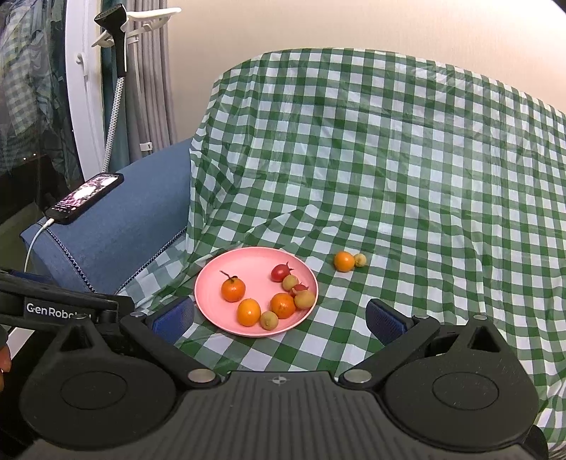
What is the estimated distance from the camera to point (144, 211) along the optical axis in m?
0.421

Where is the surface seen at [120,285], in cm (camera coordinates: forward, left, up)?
(36.8, 25.9, -7.8)

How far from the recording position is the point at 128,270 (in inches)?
15.26

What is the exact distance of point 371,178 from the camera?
62.6cm

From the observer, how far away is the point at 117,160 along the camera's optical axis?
2.683 feet

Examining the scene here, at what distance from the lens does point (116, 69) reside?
0.649 m

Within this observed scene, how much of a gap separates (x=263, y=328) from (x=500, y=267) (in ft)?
1.735

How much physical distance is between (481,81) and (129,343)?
0.895m

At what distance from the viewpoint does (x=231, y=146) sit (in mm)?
662

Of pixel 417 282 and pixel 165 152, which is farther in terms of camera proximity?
pixel 165 152

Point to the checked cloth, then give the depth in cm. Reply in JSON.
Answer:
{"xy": [407, 176], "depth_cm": 60.3}

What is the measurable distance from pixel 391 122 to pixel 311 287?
49.0 centimetres

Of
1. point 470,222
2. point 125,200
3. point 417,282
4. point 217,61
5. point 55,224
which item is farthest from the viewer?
point 217,61

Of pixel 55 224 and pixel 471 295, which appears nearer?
pixel 55 224

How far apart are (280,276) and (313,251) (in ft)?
0.385

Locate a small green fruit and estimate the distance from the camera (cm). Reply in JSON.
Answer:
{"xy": [360, 259], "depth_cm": 49.4}

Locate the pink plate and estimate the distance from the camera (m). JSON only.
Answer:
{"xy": [216, 280], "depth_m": 0.441}

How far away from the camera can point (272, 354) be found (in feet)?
1.123

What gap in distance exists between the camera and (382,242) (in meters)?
0.550

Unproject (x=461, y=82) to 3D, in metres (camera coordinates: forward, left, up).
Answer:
(0.515, -0.508, 0.433)
